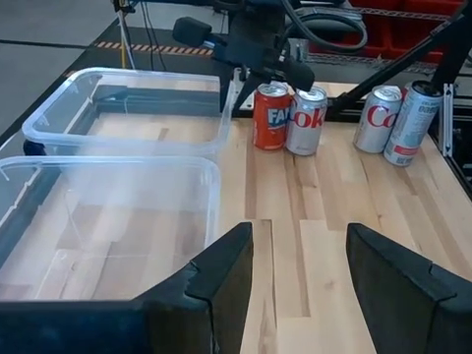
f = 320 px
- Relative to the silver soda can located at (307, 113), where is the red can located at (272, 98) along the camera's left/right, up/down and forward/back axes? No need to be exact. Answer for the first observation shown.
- 0.06 m left, then 0.02 m up, then 0.01 m back.
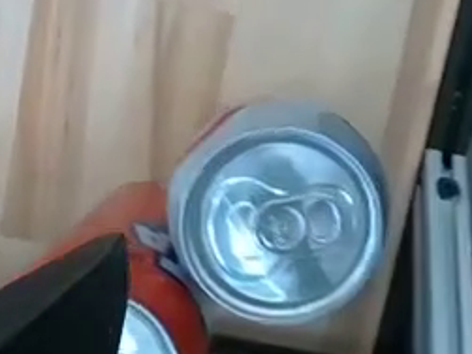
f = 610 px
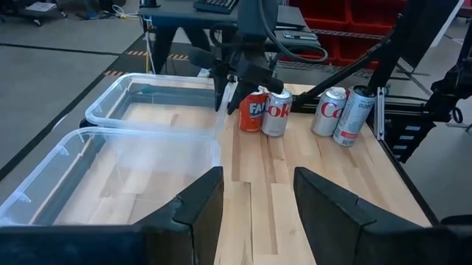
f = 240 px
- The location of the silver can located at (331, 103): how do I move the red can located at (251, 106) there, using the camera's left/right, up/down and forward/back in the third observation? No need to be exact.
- 0.20 m right, then 0.01 m up, then 0.01 m forward.
